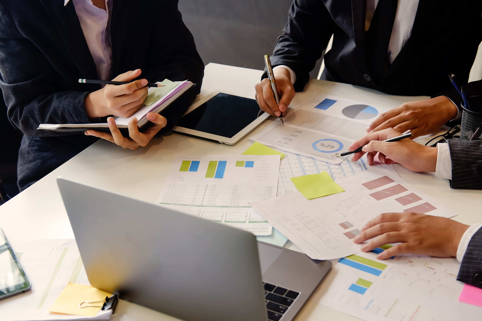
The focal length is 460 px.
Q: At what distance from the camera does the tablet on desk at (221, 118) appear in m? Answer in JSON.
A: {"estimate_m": 0.937}
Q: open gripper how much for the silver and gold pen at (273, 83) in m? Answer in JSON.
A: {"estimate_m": 0.010}
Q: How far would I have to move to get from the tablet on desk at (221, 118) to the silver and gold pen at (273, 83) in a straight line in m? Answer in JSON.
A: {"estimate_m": 0.126}
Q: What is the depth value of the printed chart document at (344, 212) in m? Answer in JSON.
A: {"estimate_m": 0.687}
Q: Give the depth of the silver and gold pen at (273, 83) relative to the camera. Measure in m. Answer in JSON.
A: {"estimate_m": 0.937}
